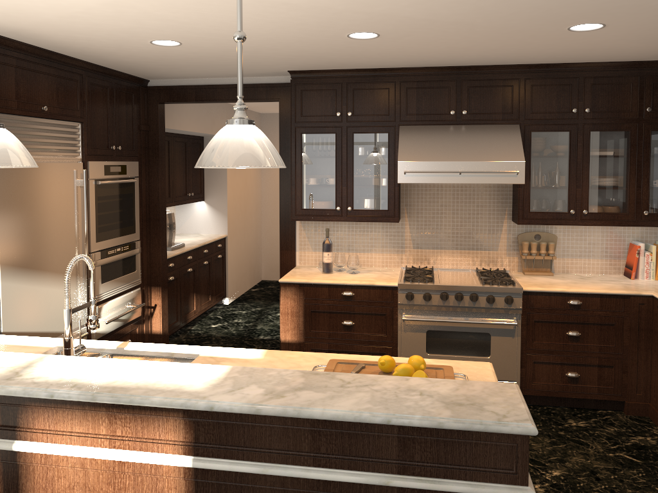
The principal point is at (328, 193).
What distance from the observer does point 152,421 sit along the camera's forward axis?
1800 millimetres

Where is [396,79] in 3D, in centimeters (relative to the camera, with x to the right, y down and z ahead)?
(55, -91, 457)

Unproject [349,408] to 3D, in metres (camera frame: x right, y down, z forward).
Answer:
(0.06, 0.64, 1.69)

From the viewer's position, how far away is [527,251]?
4.64 metres

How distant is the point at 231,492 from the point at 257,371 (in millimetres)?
384

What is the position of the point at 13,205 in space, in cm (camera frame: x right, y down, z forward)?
(-197, 8, 354)

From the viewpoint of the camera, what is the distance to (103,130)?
4.54 meters

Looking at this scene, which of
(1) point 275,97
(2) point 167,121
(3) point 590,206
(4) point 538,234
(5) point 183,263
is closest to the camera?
(3) point 590,206

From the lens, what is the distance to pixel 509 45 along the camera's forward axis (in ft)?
12.2

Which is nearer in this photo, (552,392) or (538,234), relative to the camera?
(552,392)

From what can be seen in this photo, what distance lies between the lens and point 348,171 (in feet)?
15.3

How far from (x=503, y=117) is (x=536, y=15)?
1565 mm

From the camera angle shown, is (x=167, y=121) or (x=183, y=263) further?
(x=183, y=263)

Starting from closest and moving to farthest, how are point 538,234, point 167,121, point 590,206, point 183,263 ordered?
point 590,206 → point 538,234 → point 167,121 → point 183,263

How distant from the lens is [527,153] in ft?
14.6

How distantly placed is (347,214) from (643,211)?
227 cm

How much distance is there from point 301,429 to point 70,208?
3058 millimetres

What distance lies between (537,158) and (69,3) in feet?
11.2

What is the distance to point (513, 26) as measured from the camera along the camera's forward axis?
10.5 feet

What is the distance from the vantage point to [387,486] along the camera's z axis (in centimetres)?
167

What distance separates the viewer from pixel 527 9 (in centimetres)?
283

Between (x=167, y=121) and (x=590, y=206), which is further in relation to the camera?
(x=167, y=121)

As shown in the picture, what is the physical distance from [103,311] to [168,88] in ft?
6.72
